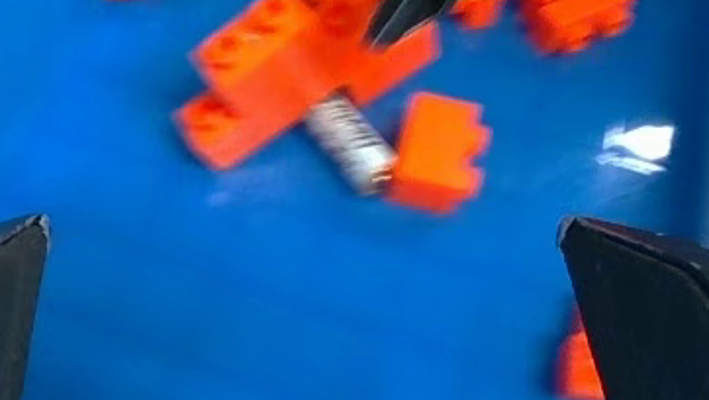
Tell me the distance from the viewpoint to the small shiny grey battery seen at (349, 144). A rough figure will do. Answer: Somewhere near 22 cm.
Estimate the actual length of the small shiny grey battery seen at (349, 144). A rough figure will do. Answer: Approximately 3 cm.
